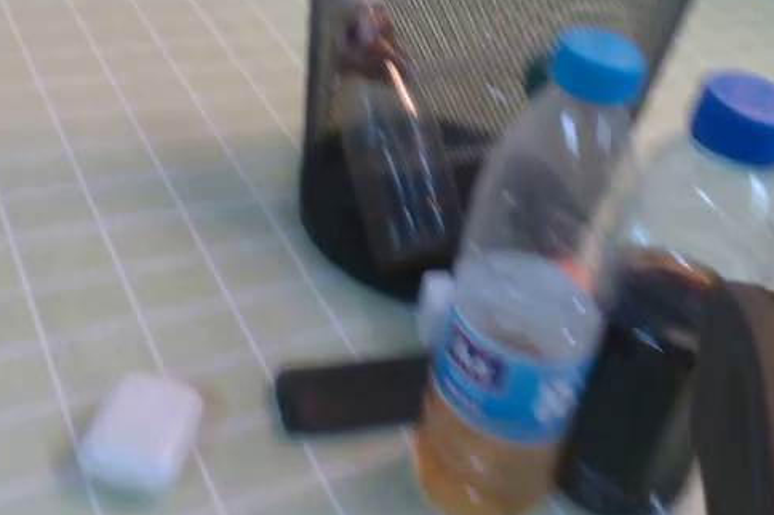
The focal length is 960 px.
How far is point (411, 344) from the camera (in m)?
0.522
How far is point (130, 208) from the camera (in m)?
0.575
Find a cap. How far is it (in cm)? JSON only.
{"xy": [747, 119], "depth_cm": 34.8}
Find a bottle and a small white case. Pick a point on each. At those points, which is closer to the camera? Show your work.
Bottle: pixel (512, 355), depth ≈ 37.8 cm
Small white case: pixel (136, 447), depth ≈ 41.7 cm
Comparison: 37.8 < 41.7
Closer to the camera: bottle
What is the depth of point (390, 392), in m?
0.477
